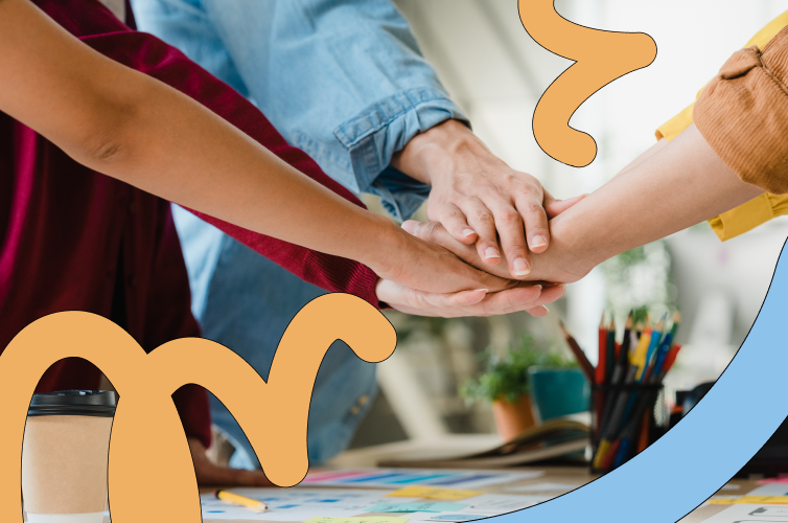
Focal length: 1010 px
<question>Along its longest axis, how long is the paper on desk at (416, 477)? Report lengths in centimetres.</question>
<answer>30.0 cm</answer>
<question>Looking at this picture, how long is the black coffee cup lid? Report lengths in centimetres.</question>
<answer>7.7 cm</answer>
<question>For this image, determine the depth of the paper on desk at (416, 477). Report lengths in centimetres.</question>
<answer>124.7 cm</answer>
